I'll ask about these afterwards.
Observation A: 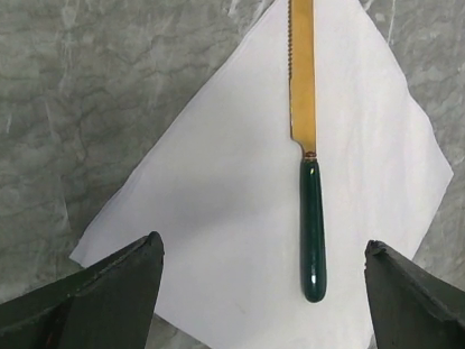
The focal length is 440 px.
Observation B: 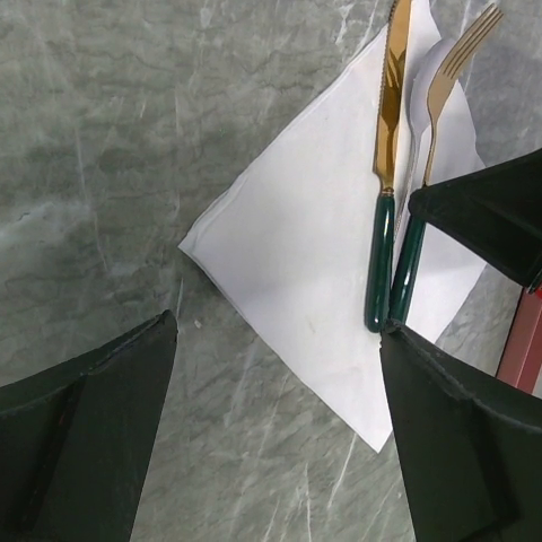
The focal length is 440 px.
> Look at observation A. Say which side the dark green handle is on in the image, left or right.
right
